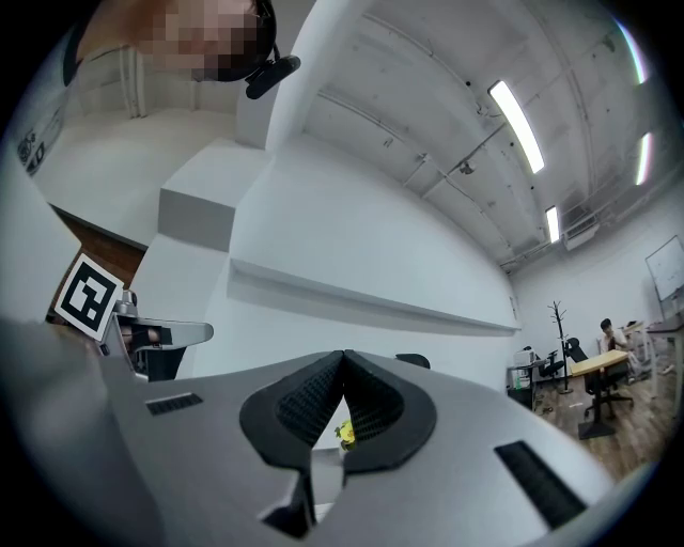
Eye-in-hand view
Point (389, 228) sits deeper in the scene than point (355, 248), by 0.28 m.
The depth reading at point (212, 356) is 0.57 m.
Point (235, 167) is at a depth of 0.64 m.
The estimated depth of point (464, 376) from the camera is 1.30 m.
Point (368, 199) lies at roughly 1.34 m from the camera.
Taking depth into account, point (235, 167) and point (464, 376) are 2.56 m apart.
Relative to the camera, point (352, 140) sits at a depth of 1.48 m.
